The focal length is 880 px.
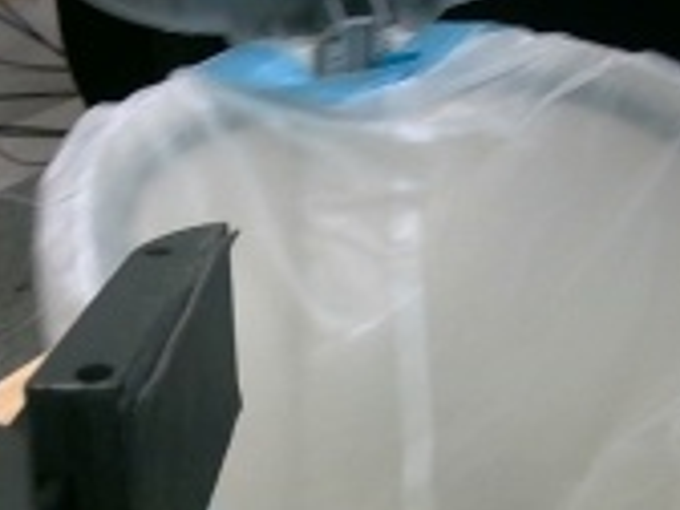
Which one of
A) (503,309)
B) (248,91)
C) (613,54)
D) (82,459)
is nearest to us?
(82,459)

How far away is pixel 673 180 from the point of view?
0.263 metres

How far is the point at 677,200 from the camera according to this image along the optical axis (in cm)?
26.3

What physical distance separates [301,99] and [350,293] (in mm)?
78

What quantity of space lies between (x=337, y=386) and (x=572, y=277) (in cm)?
9.3

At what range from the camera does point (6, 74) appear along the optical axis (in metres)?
1.949

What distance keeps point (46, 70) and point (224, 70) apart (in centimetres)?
185.4

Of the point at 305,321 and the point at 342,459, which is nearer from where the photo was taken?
the point at 305,321

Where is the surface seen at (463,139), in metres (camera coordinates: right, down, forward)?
(0.039, -0.036, 0.271)

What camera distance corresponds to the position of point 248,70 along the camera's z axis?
0.251m

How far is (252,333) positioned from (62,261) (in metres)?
0.120

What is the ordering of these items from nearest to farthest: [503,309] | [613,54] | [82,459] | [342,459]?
[82,459]
[613,54]
[503,309]
[342,459]

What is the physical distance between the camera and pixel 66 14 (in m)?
1.363

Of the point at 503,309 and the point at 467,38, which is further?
the point at 503,309

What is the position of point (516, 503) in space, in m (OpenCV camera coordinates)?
(0.065, 0.091, 0.322)

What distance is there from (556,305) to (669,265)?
42 millimetres

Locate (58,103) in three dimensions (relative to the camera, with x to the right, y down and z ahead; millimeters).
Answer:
(-590, -322, 1887)

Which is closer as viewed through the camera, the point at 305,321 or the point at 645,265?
the point at 645,265

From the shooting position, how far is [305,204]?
0.276m

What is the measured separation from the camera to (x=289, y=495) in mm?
336

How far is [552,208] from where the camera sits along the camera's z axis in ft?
0.933

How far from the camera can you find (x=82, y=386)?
72 mm

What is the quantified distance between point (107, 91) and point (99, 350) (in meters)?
1.401
